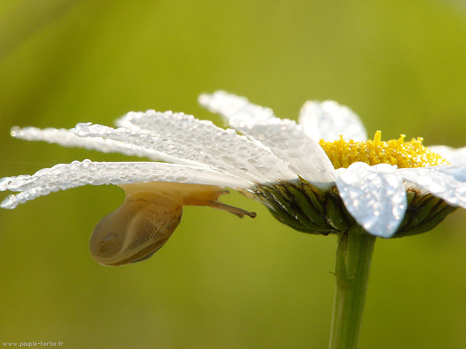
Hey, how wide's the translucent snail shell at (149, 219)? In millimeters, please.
About 6 mm.

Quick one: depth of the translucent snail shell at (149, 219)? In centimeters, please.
About 6.2 cm.

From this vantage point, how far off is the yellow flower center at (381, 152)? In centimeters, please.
About 6.6 cm.

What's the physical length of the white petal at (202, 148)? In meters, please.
About 0.017 m.

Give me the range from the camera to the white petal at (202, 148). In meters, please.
About 0.057 m.

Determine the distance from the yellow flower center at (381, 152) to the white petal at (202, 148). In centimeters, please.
About 1.8 cm.

